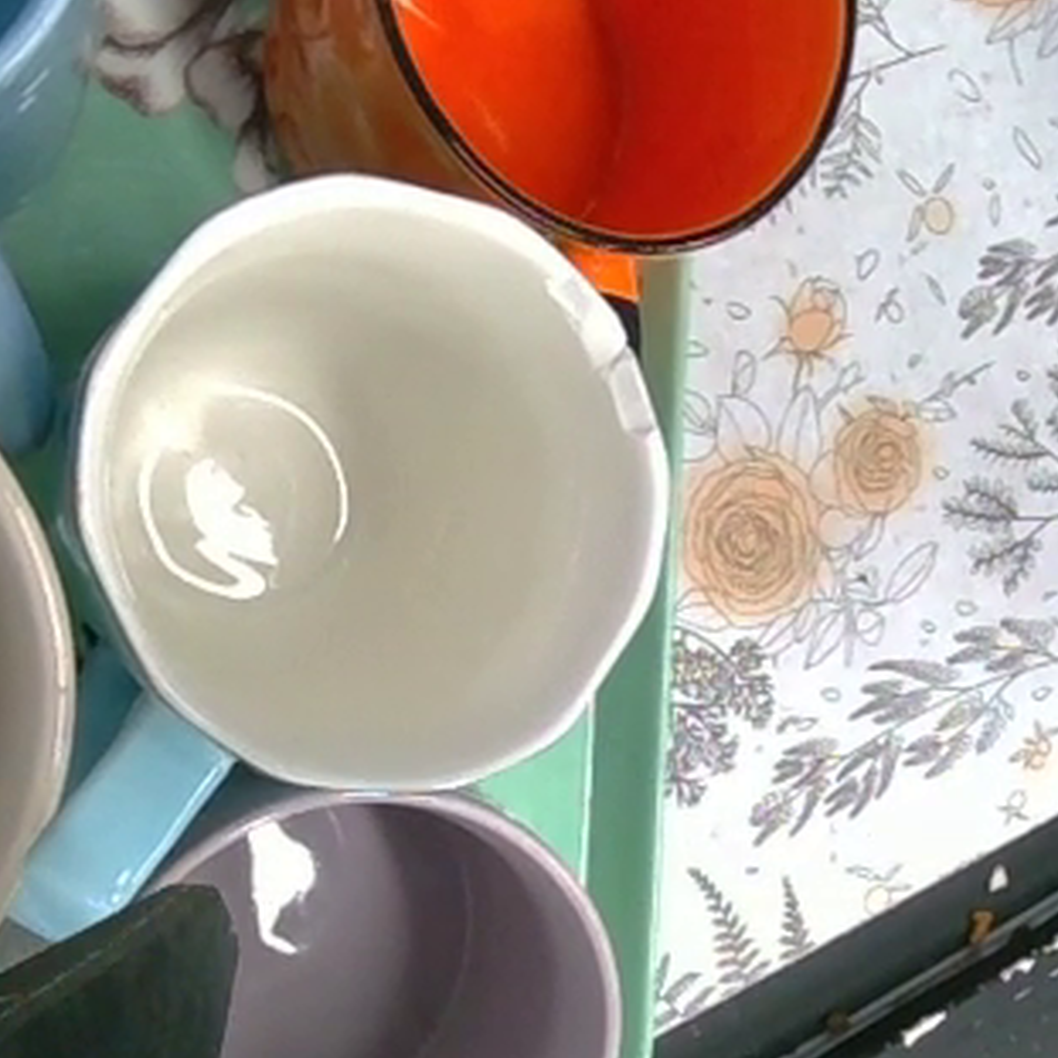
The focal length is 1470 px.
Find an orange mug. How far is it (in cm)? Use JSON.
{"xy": [552, 42], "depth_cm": 30.9}
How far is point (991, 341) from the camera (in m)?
0.386
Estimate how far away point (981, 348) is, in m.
0.385
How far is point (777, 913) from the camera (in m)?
0.376
